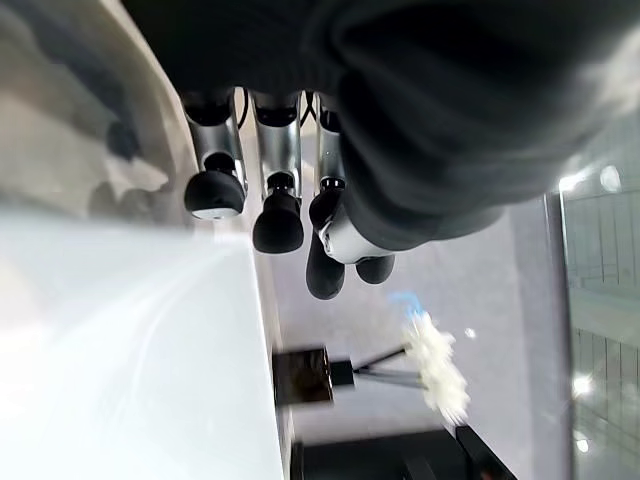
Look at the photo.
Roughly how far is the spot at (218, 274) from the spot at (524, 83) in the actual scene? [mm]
About 194 millimetres
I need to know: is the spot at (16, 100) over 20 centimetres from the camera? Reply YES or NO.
NO
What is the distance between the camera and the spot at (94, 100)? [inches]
About 5.6 inches
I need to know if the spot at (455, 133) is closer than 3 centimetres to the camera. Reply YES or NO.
NO
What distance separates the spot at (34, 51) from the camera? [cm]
About 11.4 centimetres
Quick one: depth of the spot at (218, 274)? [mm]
About 204 millimetres
